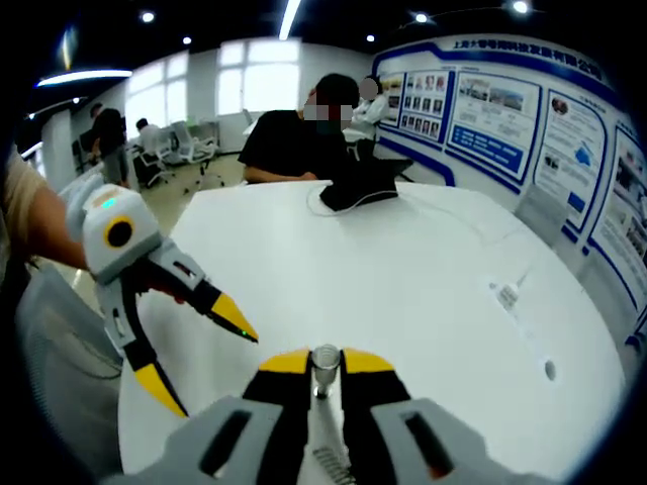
What's the range from the camera to point (268, 323)? I need it in centimeters.
23
What's the range from the camera to point (374, 333)? I need it in centimeters.
23
What's the range from the camera to point (331, 311)? I need it in centimeters.
26
What's the range from the camera to point (491, 362)? I need it in centimeters.
19
What's the range from the camera to point (185, 368)? I need it in centimeters.
17
What's the range from the camera to point (377, 142)? I need it in centimeters.
373
